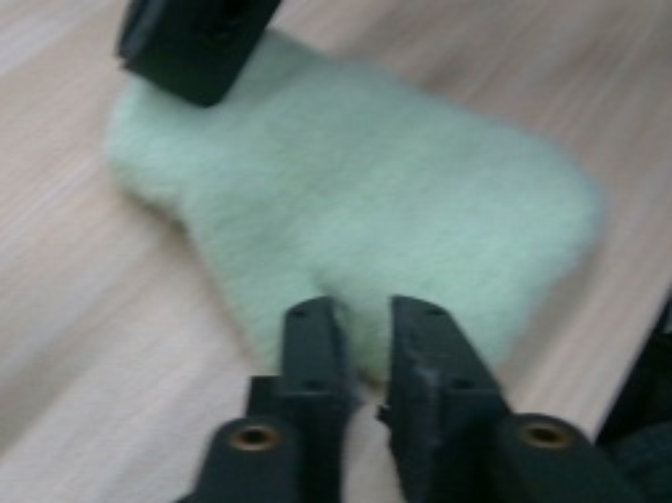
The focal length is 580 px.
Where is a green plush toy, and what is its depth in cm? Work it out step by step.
Pixel: (350, 191)
Endpoints: (112, 131), (534, 307)
Apparent size = sqrt((534 - 112)^2 + (307 - 131)^2) = 457 px
Real size ≈ 10.5 cm
Distance from the camera = focal length * real size / apparent size = 580 * 10.5 / 457 = 13.3 cm
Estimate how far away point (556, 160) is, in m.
0.133
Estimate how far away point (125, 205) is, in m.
0.151
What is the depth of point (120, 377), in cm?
12.8
